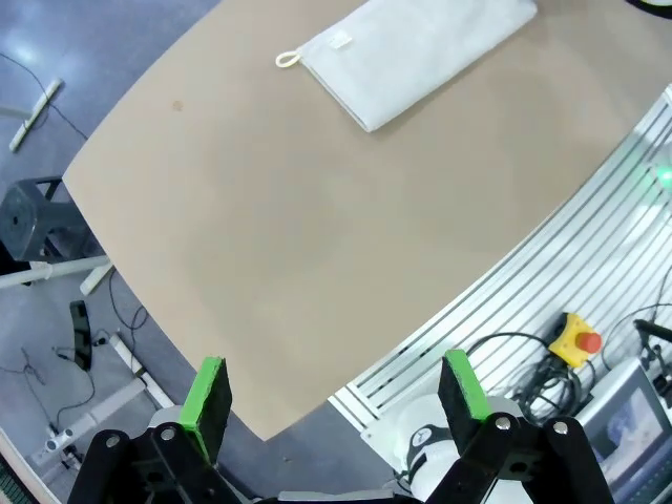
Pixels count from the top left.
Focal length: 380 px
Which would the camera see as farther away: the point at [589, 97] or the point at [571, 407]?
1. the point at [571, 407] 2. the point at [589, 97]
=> 1. the point at [571, 407]
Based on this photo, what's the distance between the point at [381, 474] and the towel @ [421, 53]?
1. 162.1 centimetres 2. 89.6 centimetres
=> 1. 162.1 centimetres
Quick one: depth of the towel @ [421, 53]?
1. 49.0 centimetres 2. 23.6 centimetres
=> 1. 49.0 centimetres
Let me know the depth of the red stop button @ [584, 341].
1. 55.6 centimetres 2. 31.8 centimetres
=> 1. 55.6 centimetres
